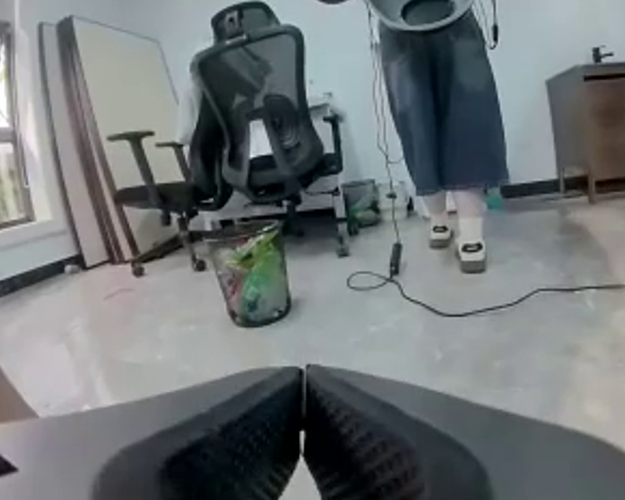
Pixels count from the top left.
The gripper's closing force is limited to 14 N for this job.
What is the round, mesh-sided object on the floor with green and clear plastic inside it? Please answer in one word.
Bin
Which lies at a shorter distance from the camera: pixel <330, 216> or pixel <574, 253>?
Pixel <574, 253> sits closer.
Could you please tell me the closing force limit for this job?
14 N
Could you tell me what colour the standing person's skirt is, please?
Dark blue
Along the viewing direction, how far away is pixel <173, 343> in millimeters?
923 millimetres.
How much farther from the viewer is the office chair at pixel <266, 136> than the bin at pixel <246, 279> in millimeters?
by 407 millimetres
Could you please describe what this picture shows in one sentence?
A gripper's dark jaws point into a room with office chairs, a mesh waste bin, a cable on the pale floor and a person standing in a long skirt.
